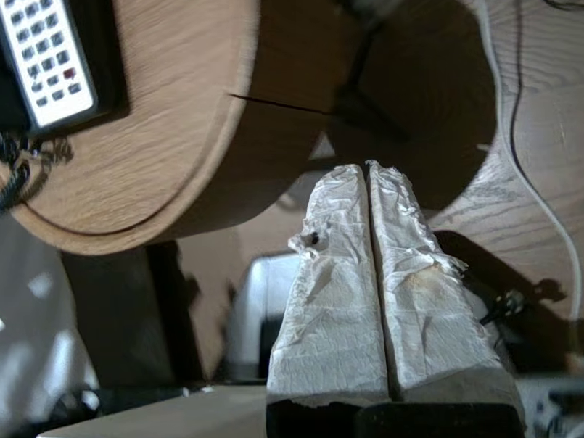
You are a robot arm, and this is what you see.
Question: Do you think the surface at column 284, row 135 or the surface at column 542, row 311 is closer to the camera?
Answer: The surface at column 284, row 135

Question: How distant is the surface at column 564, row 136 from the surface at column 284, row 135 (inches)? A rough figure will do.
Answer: 24 in

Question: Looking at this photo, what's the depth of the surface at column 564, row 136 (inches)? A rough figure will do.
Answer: 31 in

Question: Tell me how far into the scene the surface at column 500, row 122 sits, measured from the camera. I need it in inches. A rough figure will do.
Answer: 32 in

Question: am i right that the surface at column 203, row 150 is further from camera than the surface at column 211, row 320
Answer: No

